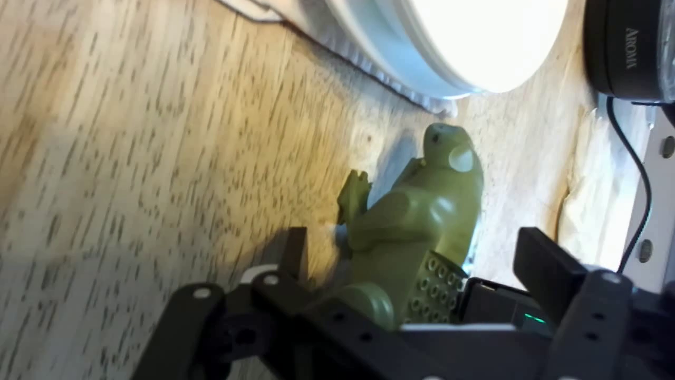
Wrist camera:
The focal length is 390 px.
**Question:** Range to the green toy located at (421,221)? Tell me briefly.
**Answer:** Depth: 0.157 m.

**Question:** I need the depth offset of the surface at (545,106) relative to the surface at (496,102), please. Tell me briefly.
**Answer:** 0.054 m behind.

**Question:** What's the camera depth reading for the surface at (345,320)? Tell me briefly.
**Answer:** Roughly 0.090 m.

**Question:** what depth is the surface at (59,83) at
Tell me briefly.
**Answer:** Depth: 0.106 m.

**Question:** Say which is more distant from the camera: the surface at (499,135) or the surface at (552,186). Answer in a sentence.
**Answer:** The surface at (552,186) is further away.

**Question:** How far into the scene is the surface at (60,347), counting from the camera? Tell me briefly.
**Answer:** Roughly 0.114 m from the viewpoint.

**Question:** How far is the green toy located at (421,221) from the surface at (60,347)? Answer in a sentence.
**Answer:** They're about 0.128 m apart.

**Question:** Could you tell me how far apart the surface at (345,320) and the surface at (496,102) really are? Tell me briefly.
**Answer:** Looks like 0.226 m.

